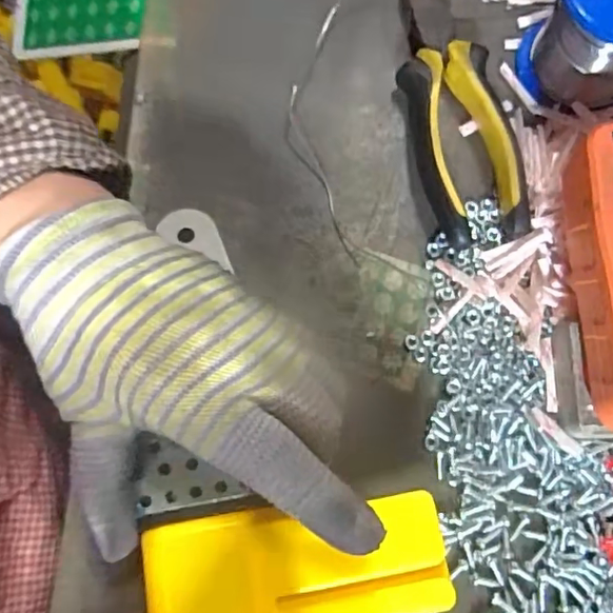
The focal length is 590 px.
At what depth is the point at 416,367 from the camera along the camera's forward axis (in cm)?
27.3

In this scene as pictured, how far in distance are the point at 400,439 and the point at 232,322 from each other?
10.8cm

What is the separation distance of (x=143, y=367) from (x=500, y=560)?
0.176m

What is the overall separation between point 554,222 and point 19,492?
0.275 m

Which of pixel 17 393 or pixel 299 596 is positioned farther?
pixel 17 393

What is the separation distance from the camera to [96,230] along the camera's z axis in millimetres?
222

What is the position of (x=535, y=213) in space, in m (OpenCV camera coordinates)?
(0.110, -0.044, 0.274)

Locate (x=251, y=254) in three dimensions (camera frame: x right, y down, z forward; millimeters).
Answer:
(-25, -24, 289)

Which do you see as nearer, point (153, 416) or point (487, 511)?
point (153, 416)

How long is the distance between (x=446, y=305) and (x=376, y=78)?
0.124 metres

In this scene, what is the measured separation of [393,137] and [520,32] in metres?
0.091

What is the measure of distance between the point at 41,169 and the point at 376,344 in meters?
0.156

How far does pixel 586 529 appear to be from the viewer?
0.248 meters

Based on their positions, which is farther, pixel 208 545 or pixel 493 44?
pixel 493 44

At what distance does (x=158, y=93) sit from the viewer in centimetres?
30.7

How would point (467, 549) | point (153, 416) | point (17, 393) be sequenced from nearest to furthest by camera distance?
point (153, 416)
point (467, 549)
point (17, 393)

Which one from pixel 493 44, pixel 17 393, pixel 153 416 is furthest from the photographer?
pixel 493 44

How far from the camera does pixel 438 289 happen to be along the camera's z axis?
28.0 cm

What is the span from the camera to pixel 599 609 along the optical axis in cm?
24.1

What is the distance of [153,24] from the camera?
32.0 centimetres

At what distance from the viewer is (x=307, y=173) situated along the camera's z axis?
29.8 centimetres

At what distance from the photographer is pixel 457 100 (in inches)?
11.90

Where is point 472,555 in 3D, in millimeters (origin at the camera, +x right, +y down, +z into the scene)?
(75, 111, 250)
